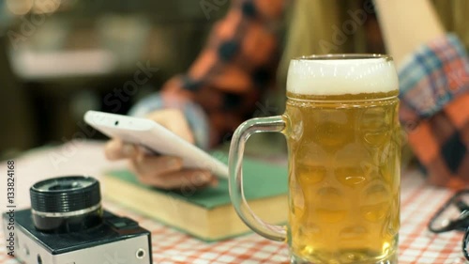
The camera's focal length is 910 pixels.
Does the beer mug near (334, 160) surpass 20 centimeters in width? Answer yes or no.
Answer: no
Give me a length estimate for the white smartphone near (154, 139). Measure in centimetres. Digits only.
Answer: 13.1
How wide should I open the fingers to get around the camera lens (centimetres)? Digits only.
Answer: 5.5
